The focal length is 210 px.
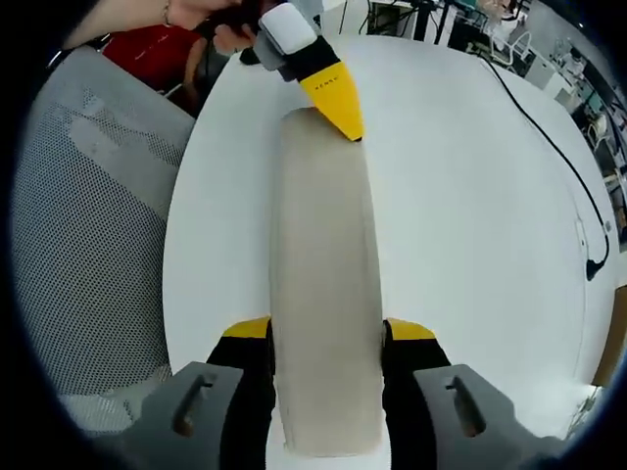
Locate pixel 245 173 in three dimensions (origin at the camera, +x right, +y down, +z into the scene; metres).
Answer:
(-0.074, -0.055, 0.184)

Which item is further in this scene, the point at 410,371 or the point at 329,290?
the point at 329,290

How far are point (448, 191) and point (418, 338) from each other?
0.452 ft

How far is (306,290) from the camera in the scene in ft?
0.33

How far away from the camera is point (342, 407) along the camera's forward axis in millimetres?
79

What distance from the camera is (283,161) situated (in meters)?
0.12

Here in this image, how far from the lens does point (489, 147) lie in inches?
6.95

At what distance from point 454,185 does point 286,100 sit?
8.27 inches

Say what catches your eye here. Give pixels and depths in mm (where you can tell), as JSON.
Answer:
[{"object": "long cream cutlery case", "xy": [323, 284], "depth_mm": 103}, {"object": "grey mesh chair", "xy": [89, 225]}, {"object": "white table", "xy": [460, 196], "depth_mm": 161}]

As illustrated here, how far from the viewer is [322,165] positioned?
0.398 feet

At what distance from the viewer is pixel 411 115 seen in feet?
0.64

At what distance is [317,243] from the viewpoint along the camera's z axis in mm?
109

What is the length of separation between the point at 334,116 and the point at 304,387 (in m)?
0.16

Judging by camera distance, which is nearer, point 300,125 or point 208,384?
point 208,384

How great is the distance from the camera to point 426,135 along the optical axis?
0.602 feet

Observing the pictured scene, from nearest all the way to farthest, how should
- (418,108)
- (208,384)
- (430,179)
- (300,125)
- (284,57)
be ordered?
(208,384)
(284,57)
(300,125)
(430,179)
(418,108)

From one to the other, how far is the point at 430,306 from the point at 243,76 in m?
0.39

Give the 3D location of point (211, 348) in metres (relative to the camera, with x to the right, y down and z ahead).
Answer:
(-0.096, 0.101, 0.138)
